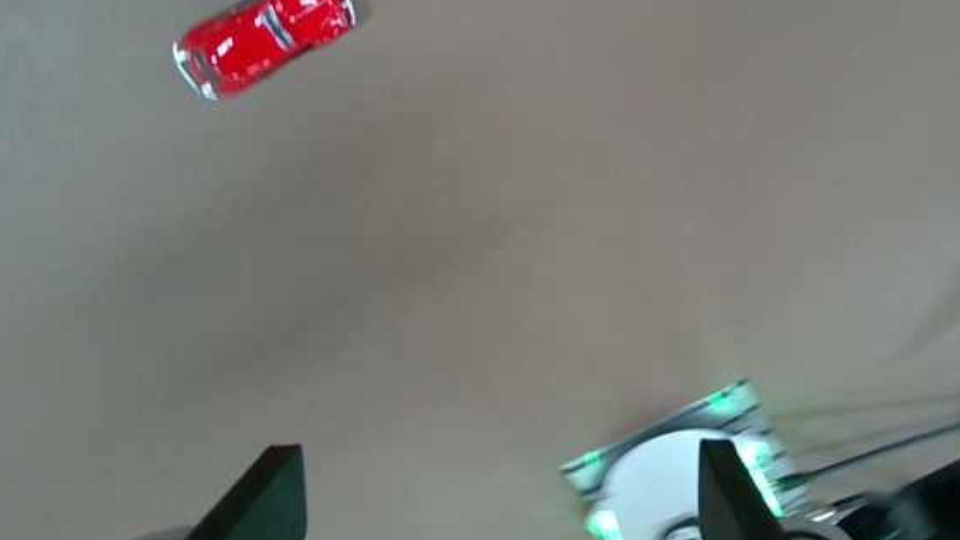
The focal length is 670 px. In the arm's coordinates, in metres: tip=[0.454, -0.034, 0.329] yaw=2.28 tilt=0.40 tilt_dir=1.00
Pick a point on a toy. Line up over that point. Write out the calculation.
Toy: at (303, 12)
Spot straight below the gripper: (471, 73)
Offset right in the picture ≈ -0.100 m
Offset up in the picture ≈ 0.050 m
Picture right, in the arm's axes = (cos(yaw), sin(yaw)) = (cos(2.28), sin(2.28)) = (-0.651, 0.759)
Picture up, in the arm's axes = (-sin(yaw), cos(yaw)) = (-0.759, -0.651)
Move = offset right · picture right + offset up · picture up = -0.100 · (-0.651, 0.759) + 0.050 · (-0.759, -0.651) = (0.027, -0.108) m
New position = tip + move = (0.454, -0.034) + (0.027, -0.108) = (0.481, -0.142) m
Distance to move = √(0.027² + (-0.108)²) = 0.111 m
Lined up before moving (within 0.02 m)? 0.111 ≥ 0.02, so no
